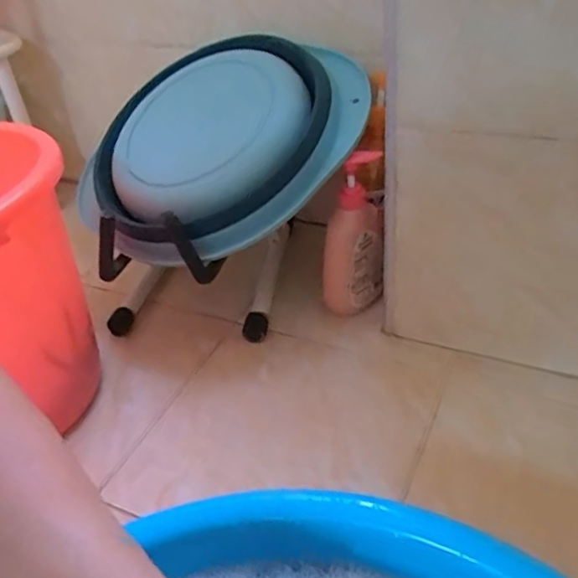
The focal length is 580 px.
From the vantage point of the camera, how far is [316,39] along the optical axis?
0.84 metres

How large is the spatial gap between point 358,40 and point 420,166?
0.833 feet

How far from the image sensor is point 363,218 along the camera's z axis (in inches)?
28.67

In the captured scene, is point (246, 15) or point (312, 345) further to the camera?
point (246, 15)

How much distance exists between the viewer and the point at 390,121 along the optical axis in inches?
22.90

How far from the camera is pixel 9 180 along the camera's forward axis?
62.6cm

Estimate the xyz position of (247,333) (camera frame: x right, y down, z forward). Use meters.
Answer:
(-0.056, 0.060, 0.777)

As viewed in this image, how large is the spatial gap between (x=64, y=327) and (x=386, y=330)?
0.40 metres

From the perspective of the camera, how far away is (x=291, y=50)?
73.0 cm

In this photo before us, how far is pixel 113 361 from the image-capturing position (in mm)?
768

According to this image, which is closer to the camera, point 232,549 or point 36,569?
point 36,569

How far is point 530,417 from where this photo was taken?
633mm

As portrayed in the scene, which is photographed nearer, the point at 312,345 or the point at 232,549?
the point at 232,549

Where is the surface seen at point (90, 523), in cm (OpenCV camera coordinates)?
(-9.4, 11.0, 27.2)

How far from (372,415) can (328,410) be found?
0.05 meters

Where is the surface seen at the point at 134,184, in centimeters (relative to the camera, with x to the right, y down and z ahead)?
(-19.7, -13.3, 73.4)

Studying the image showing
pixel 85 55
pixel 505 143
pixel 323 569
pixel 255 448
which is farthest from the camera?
pixel 85 55

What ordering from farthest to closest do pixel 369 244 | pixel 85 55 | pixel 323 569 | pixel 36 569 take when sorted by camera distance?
pixel 85 55 > pixel 369 244 > pixel 323 569 > pixel 36 569

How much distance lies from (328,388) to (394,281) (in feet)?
0.52

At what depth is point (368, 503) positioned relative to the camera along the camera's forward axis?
38.4cm

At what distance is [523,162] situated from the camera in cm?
56.3

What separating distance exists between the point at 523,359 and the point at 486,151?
26.8 centimetres

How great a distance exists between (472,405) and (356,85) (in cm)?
40.9
